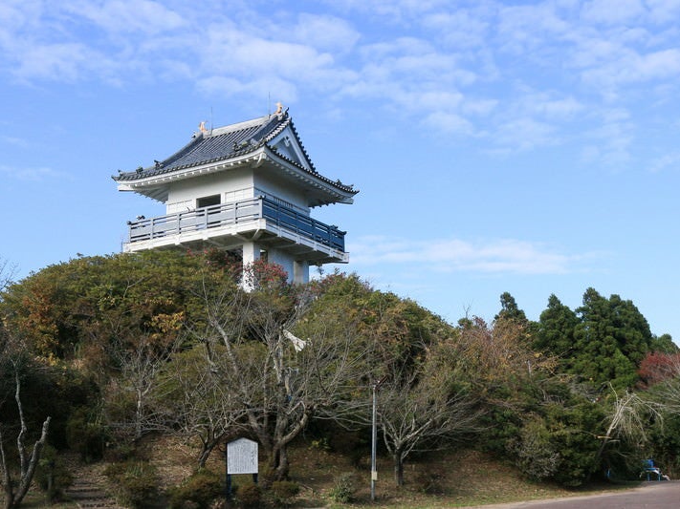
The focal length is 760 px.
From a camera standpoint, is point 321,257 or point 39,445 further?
point 321,257

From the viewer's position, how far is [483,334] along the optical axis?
25.5m

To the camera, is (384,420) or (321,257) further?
(321,257)

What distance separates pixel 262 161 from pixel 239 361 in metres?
11.6

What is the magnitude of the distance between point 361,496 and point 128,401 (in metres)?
6.17

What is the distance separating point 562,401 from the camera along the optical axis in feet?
75.7

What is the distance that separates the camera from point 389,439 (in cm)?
2085

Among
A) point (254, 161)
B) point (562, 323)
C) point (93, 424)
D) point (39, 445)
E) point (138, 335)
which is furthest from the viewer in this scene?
point (562, 323)

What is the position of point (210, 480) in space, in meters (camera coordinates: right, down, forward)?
(-2.65, 4.65, 15.51)

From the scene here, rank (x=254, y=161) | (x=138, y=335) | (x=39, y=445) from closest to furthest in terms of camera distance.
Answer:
(x=39, y=445)
(x=138, y=335)
(x=254, y=161)

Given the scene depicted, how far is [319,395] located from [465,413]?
5597 mm

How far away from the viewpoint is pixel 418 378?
22439 mm

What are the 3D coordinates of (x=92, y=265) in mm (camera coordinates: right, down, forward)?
(-8088, 374, 24663)

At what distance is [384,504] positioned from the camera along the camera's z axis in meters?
17.3

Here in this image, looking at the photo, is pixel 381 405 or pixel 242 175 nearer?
pixel 381 405

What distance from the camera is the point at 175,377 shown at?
1883cm

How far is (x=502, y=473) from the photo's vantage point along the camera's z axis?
71.0ft

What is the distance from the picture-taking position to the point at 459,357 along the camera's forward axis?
2210 centimetres

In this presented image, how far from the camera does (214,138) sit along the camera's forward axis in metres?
33.8

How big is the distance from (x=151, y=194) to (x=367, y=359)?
1614cm

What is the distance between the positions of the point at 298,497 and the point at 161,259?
11.0 meters

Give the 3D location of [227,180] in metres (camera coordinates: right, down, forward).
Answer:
(-4.51, -2.94, 30.20)

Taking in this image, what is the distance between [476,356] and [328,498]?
7673 mm
